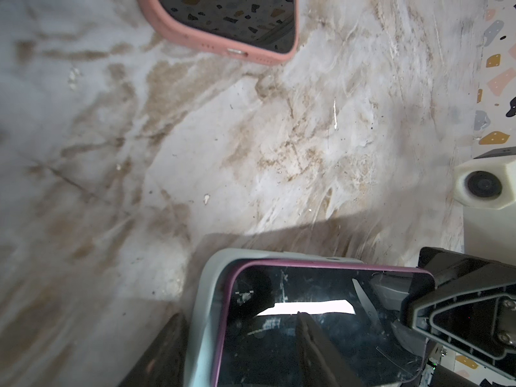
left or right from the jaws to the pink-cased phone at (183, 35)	left
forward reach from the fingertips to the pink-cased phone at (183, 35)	3.6 cm
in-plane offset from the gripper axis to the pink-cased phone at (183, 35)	left 2.0 cm and up 10.3 cm
